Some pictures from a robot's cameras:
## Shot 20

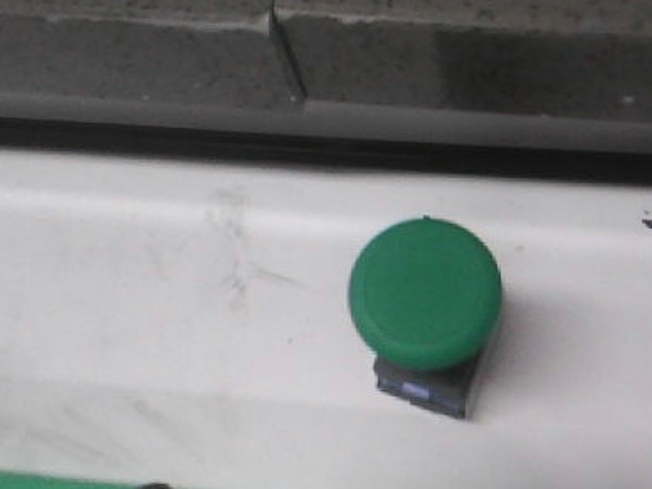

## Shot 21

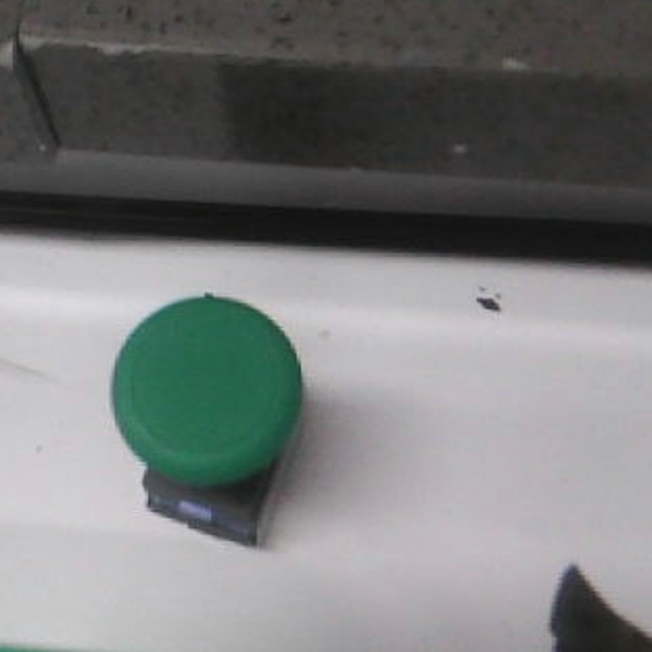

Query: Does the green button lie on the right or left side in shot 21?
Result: Left
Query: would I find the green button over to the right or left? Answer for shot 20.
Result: Right
